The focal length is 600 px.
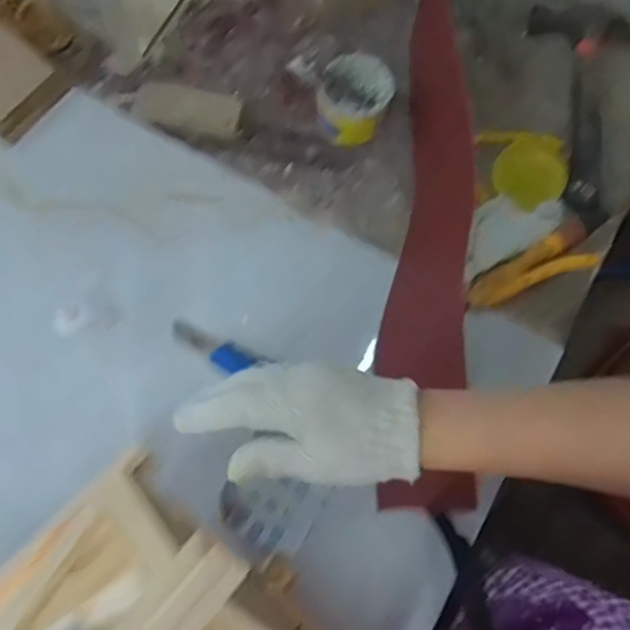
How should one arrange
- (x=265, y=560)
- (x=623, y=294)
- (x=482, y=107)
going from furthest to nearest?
(x=623, y=294), (x=482, y=107), (x=265, y=560)

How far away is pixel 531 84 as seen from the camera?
0.719 meters

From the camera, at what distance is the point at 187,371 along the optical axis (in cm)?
59.0

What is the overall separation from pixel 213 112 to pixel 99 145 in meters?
0.129

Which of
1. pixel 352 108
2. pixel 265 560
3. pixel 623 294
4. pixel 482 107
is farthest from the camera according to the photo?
pixel 623 294

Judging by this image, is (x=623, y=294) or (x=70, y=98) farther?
(x=623, y=294)

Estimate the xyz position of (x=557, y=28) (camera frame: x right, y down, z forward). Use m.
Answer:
(0.284, -0.336, 0.708)

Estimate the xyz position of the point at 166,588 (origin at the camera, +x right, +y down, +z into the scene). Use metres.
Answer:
(-0.076, 0.140, 0.302)

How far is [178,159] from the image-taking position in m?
0.646

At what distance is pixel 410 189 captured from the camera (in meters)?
0.654

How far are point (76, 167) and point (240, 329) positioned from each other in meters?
0.252

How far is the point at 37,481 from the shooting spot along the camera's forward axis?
1.824 feet

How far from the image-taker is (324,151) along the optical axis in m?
0.669

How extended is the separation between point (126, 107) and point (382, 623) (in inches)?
23.24

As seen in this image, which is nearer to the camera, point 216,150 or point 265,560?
point 265,560

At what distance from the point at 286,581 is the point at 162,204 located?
0.395 m

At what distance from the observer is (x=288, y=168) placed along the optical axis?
0.663 meters

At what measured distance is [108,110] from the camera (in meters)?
0.656

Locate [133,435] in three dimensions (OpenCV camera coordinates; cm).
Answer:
(-17.7, 11.8, 57.6)

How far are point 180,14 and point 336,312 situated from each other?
407 millimetres

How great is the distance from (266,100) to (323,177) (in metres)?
0.113

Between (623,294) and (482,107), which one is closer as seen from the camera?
(482,107)

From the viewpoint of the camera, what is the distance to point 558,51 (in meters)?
0.704
